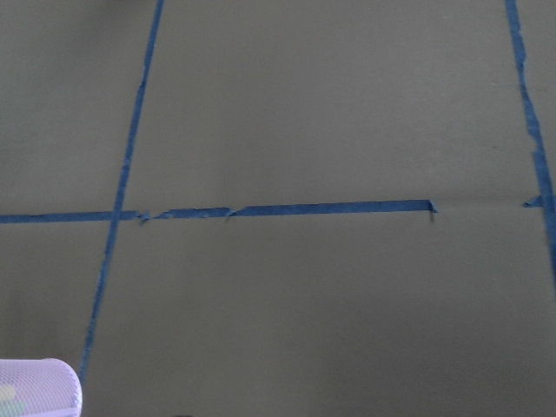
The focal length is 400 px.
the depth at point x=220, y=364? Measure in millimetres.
339 millimetres.

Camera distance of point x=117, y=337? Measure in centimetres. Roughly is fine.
37 centimetres.

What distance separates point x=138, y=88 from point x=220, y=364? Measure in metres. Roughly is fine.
0.32 metres.

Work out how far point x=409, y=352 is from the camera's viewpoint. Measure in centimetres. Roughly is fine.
31 centimetres.

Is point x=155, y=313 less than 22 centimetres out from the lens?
No.

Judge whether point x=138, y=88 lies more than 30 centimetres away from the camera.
Yes.

